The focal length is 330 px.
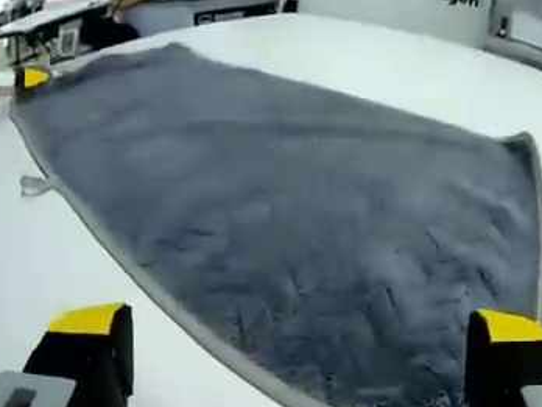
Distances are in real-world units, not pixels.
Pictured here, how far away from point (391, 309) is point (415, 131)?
21.9 cm

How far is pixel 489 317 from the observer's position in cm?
8.5

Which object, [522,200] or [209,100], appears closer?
[522,200]

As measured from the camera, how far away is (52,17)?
1.752 ft

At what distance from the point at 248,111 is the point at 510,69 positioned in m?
0.742

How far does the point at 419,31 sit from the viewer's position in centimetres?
222.0

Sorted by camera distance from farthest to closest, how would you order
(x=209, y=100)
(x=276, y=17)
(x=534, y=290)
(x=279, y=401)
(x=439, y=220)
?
(x=276, y=17) → (x=209, y=100) → (x=439, y=220) → (x=534, y=290) → (x=279, y=401)

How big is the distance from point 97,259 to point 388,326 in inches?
6.76

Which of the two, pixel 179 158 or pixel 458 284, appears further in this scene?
pixel 179 158

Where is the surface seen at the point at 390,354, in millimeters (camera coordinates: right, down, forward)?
(54, 72, 135)

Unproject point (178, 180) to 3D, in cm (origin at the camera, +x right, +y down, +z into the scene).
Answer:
(-7.1, -1.7, 24.6)

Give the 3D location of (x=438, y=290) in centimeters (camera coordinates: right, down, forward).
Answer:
(9.1, 5.1, 16.2)

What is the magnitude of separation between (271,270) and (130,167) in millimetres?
158

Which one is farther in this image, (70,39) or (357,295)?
(70,39)

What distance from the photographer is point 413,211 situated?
0.704ft

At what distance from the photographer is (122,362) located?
8.2 cm

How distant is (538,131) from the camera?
1.094 feet

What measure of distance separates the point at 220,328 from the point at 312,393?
0.054 meters

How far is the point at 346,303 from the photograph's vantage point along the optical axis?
16.1 cm

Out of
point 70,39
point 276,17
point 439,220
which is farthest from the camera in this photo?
point 70,39

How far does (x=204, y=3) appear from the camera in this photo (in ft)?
6.857

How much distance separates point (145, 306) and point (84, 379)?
0.304 ft

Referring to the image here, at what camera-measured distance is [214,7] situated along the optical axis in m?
2.161
